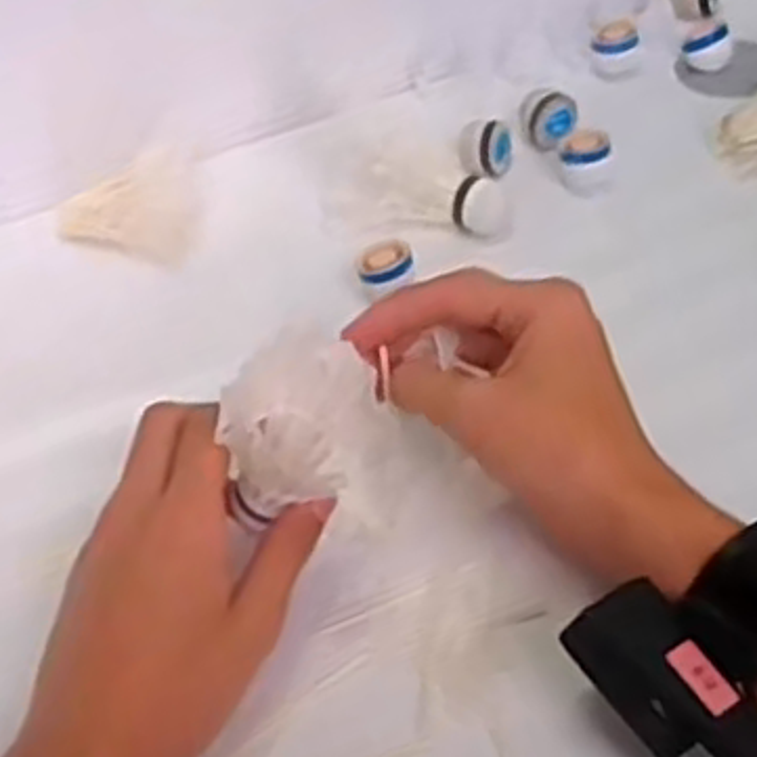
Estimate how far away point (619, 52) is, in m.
0.680
